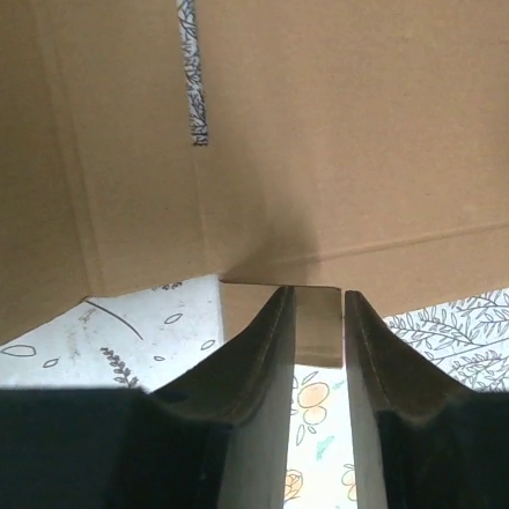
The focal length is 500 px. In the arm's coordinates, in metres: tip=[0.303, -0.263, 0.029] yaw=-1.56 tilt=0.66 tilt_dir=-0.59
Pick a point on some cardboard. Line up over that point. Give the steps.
Cardboard: at (437, 87)
Spot straight below the gripper: (296, 271)
Error right in the image: about 0.051 m
Error up in the image: about 0.059 m
Image right, in the arm's axes = (cos(yaw), sin(yaw)) = (cos(-1.56), sin(-1.56)) = (0.011, -1.000)
Image up, in the arm's axes = (-sin(yaw), cos(yaw)) = (1.000, 0.011)
Move = error right * image right + error up * image up = 0.051 * (0.011, -1.000) + 0.059 * (1.000, 0.011) = (0.060, -0.050) m
Target = tip + move = (0.303, -0.263) + (0.060, -0.050) = (0.363, -0.313) m
Length of the move = sqrt(0.060^2 + (-0.050)^2) = 0.078 m
Lined up already (within 0.02 m)? 0.078 >= 0.02, so no
